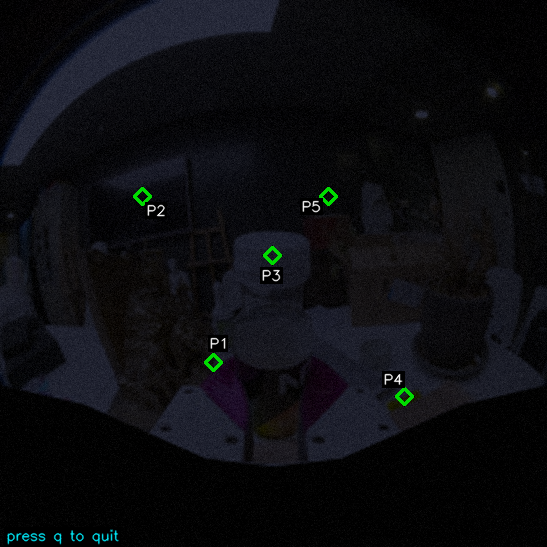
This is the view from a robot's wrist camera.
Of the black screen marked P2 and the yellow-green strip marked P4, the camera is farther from the black screen.
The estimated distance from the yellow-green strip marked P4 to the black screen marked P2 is two hundred sixty-two centimetres.
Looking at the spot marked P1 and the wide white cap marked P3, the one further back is the spot marked P1.
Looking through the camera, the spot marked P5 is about two hundred thirty-one centimetres away.
